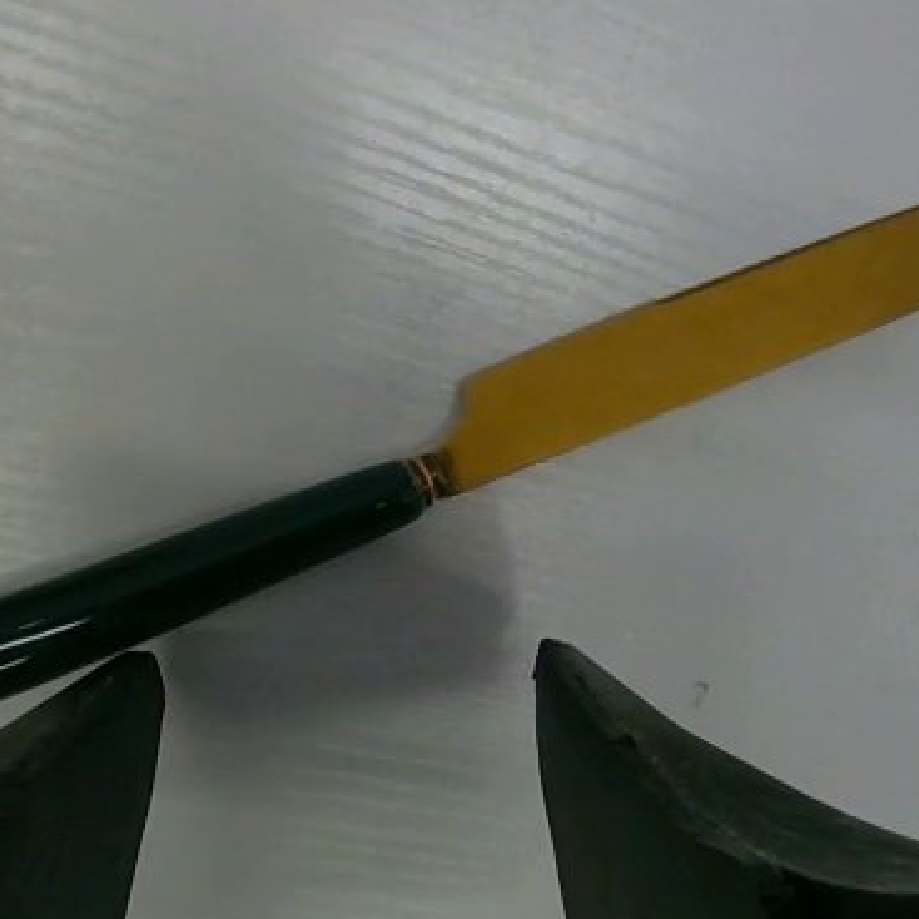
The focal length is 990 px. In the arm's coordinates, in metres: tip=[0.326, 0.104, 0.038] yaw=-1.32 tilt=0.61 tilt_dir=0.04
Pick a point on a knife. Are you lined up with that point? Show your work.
Knife: pixel (657, 359)
Spot straight below the gripper: (337, 641)
Offset right in the picture ≈ 0.049 m
Offset up in the picture ≈ 0.044 m
Picture right, in the arm's axes = (cos(yaw), sin(yaw)) = (cos(-1.32), sin(-1.32)) = (0.248, -0.969)
Picture up, in the arm's axes = (-sin(yaw), cos(yaw)) = (0.969, 0.248)
Move = offset right · picture right + offset up · picture up = 0.049 · (0.248, -0.969) + 0.044 · (0.969, 0.248) = (0.055, -0.037) m
Goal = tip + move = (0.326, 0.104) + (0.055, -0.037) = (0.381, 0.067) m
Distance to move = √(0.055² + (-0.037)²) = 0.066 m
Lined up (within 0.02 m)? 0.066 ≥ 0.02, so no
